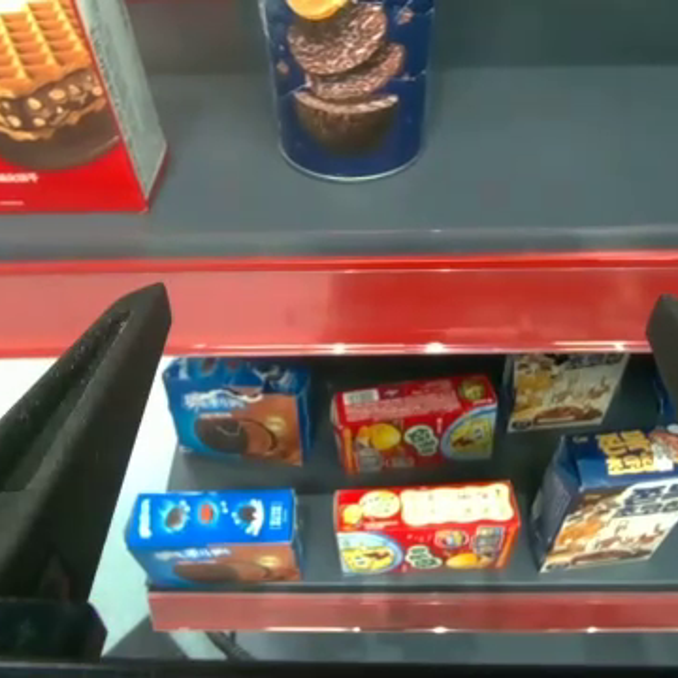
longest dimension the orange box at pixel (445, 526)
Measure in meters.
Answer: 0.154 m
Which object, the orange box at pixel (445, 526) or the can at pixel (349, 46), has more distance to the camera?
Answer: the orange box
